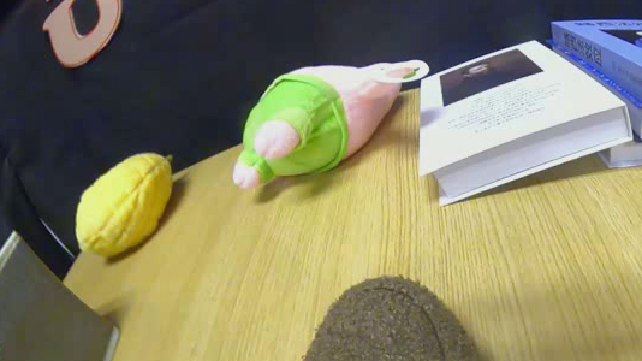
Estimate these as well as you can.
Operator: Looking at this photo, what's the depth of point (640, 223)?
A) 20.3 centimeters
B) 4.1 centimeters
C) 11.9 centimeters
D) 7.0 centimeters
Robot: A
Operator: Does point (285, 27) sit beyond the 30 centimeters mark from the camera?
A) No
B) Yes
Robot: B
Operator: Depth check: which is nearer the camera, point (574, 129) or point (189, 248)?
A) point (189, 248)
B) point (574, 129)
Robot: B
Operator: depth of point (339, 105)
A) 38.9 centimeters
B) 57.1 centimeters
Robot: A
